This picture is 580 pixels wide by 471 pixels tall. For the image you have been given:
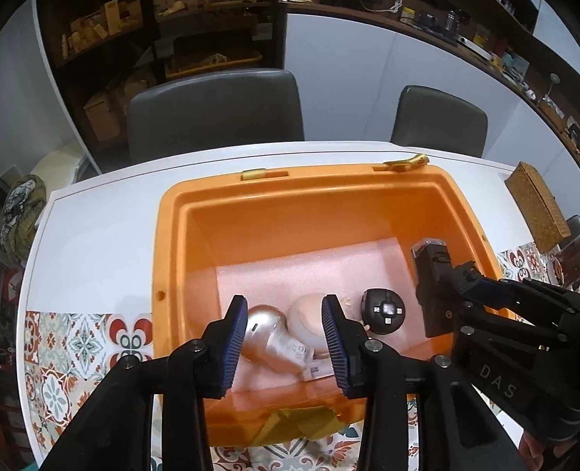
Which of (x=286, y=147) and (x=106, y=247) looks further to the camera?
(x=286, y=147)

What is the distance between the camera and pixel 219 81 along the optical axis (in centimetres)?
38.1

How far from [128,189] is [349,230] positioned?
1.263 feet

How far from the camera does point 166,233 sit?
0.509 feet

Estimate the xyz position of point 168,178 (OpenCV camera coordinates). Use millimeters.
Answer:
(-216, -103, 372)

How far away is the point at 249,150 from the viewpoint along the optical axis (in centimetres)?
41.5

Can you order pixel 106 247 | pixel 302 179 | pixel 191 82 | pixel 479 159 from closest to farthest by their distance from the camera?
pixel 302 179
pixel 106 247
pixel 191 82
pixel 479 159

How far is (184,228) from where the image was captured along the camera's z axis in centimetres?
17.4

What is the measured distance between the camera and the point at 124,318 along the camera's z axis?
24.5cm

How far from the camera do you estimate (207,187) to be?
7.09 inches

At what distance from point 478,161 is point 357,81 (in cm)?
49.8

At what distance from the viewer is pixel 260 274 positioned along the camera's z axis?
0.935 feet

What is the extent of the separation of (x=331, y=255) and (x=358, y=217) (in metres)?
0.072

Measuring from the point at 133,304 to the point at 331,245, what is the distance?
27.7 centimetres

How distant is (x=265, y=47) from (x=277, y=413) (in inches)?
45.07

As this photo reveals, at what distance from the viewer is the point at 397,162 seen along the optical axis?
19.9 centimetres

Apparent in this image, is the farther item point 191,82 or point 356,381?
point 191,82

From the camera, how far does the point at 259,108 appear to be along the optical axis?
433mm

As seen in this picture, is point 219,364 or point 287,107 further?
point 287,107

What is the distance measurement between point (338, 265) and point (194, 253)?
181mm

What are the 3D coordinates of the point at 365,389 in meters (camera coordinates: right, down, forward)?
(0.026, 0.051, 0.064)

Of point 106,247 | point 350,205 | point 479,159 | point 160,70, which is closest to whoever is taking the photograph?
point 350,205

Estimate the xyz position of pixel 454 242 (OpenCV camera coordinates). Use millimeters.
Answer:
(175, 6, 206)
